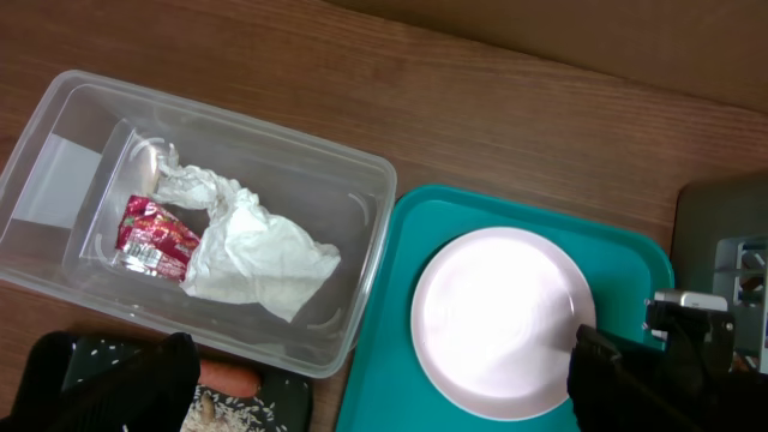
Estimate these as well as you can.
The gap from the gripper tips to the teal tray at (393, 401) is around 33.4 cm.
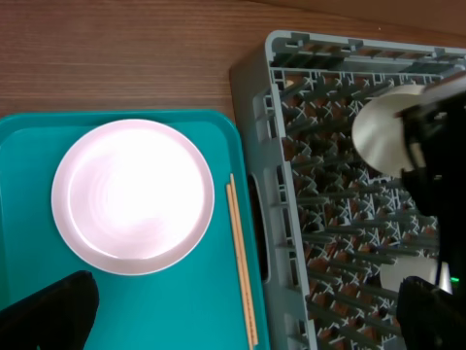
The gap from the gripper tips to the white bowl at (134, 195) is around 32.8 cm.
